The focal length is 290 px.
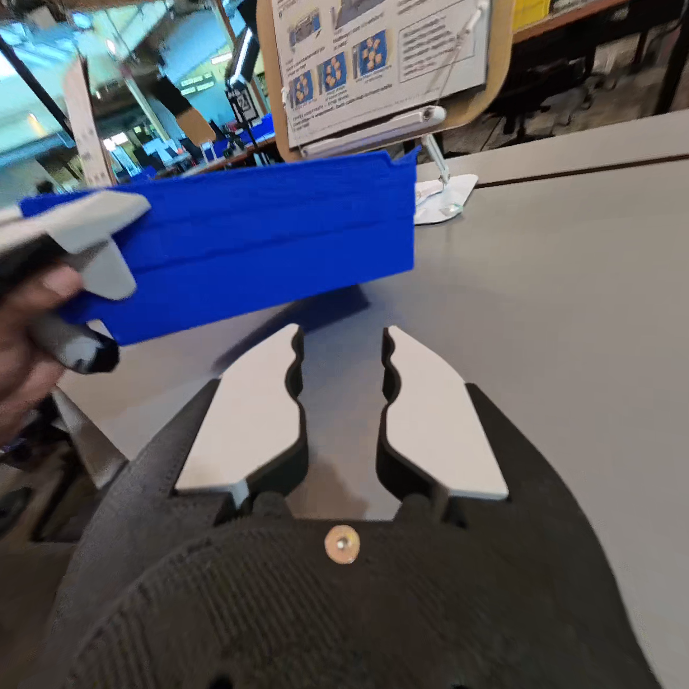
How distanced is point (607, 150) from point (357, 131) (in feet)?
1.20

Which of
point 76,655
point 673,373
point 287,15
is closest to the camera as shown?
point 76,655

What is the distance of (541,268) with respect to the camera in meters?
0.30

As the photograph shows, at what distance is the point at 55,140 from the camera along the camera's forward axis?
15.332 ft

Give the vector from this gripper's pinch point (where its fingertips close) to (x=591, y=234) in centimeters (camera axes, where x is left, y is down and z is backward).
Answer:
(-26.6, -11.2, -16.5)

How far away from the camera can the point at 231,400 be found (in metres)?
0.09

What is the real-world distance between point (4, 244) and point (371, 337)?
0.880 ft

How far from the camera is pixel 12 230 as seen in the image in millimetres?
160

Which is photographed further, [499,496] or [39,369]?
[39,369]

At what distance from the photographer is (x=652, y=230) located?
0.932ft

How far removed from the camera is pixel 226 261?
226 millimetres

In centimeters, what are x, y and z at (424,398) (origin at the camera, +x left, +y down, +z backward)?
(-2.4, 1.6, -8.8)

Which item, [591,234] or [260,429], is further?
[591,234]

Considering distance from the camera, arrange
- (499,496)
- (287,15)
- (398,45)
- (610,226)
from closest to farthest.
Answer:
(499,496) → (610,226) → (398,45) → (287,15)

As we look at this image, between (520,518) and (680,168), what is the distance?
1.676ft

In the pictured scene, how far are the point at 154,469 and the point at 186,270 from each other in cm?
18.8

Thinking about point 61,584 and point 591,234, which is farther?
point 591,234

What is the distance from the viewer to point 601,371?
20.7cm

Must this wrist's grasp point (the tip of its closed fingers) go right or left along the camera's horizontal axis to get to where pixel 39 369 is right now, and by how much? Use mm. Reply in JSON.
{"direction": "left", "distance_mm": 223}

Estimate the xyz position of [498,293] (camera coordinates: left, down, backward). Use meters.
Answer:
(-0.158, -0.052, -0.296)

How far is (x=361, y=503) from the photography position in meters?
0.20

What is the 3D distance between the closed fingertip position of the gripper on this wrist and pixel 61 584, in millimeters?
118

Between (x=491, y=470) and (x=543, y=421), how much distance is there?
16.7 centimetres

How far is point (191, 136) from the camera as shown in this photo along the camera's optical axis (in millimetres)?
2443

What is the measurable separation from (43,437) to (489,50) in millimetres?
1515

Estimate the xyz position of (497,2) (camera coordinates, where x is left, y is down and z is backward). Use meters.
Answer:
(-0.150, -0.335, -0.283)

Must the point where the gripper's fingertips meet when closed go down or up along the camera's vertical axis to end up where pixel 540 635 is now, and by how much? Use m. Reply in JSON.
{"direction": "down", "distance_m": 0.048}
